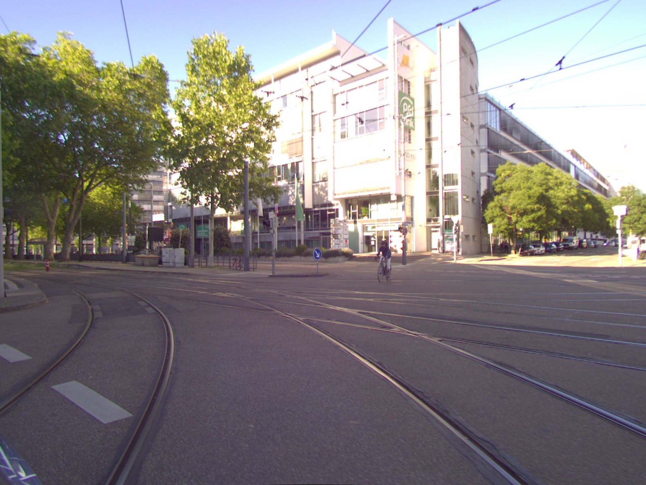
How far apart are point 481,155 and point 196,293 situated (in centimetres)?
4878

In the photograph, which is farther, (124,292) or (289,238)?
(289,238)

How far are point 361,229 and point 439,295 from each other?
35.3m

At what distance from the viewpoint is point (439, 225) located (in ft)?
159

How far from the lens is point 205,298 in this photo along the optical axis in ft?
48.2

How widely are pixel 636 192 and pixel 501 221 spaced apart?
42.4 ft

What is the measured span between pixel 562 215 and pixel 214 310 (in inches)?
1795

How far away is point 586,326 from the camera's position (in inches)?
323

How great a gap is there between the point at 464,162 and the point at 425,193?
576cm

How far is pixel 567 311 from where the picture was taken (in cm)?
1011

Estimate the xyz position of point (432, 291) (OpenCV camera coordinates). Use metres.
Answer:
(4.26, 1.86, 15.78)

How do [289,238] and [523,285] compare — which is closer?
[523,285]

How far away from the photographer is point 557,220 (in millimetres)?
53987

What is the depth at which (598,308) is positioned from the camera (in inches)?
413

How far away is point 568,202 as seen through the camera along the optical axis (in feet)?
177

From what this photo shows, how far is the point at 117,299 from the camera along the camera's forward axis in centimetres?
1411

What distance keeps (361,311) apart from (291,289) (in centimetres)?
747

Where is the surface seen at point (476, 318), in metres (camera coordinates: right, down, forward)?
(3.47, 1.67, 9.21)

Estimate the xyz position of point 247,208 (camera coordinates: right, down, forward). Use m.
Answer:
(-4.79, -2.07, 25.32)

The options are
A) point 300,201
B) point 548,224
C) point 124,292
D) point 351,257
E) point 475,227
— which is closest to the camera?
point 124,292

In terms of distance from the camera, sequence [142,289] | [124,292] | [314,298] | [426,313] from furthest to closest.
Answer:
[142,289] → [124,292] → [314,298] → [426,313]

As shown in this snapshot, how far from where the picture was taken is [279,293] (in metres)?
15.8

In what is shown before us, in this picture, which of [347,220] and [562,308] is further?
[347,220]
